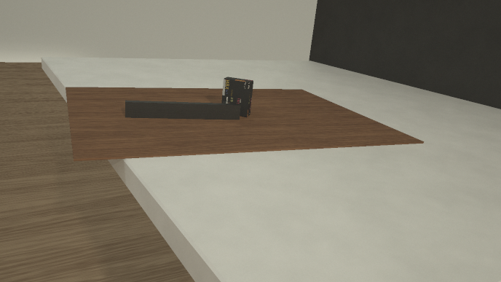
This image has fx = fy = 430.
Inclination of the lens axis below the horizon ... 18°
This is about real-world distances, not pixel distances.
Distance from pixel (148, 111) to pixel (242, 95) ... 5 inches
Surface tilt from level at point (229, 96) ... 90°
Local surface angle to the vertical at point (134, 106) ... 0°
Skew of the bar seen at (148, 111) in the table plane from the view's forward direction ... 73°
